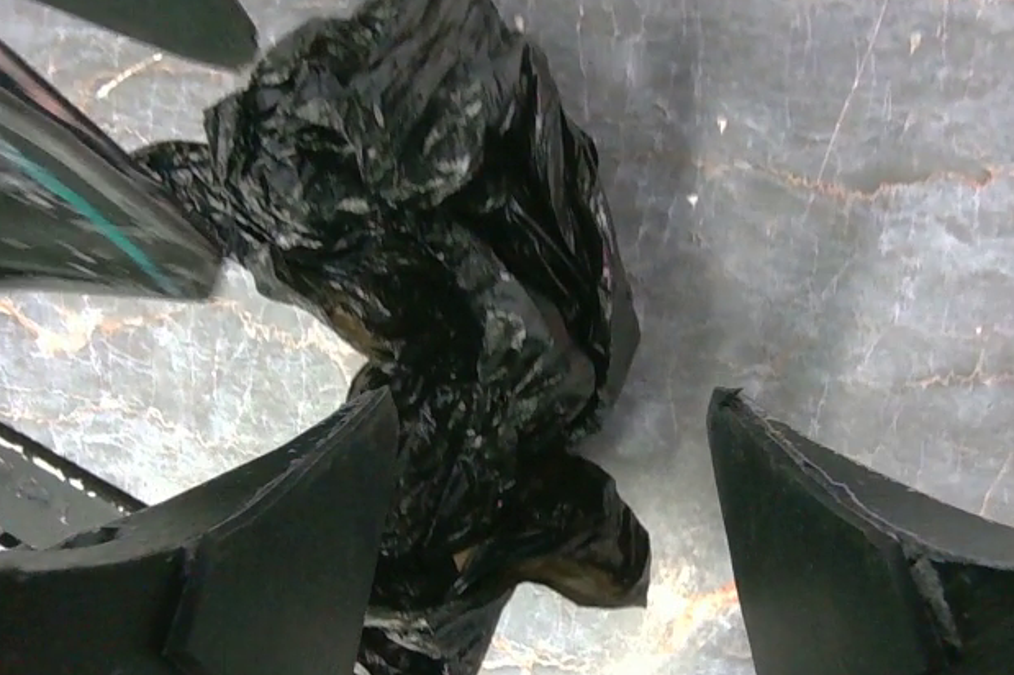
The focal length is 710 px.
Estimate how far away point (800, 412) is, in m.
0.219
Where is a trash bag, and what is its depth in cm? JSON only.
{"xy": [390, 182], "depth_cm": 16.4}
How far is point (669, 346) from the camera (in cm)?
22.6
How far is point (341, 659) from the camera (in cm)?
11.2
